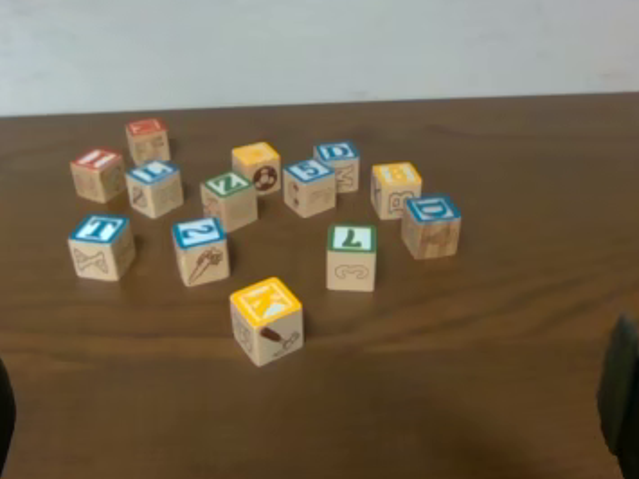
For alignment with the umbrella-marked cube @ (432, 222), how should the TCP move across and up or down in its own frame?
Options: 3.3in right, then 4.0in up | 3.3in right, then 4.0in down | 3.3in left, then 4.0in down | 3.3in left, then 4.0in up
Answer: 3.3in right, then 4.0in down
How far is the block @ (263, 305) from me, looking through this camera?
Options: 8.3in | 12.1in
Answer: 12.1in
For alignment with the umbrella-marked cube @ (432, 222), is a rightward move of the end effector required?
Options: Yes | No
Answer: Yes
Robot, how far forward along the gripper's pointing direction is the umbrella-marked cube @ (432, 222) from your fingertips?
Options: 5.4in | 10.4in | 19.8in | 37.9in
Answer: 10.4in
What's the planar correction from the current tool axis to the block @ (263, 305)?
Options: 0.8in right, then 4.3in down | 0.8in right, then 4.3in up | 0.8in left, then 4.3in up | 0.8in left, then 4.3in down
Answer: 0.8in left, then 4.3in down
